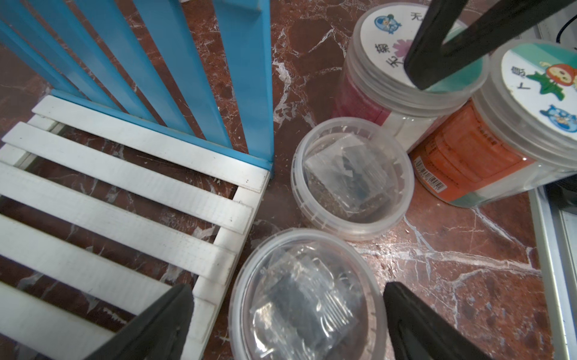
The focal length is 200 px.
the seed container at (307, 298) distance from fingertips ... 1 centimeter
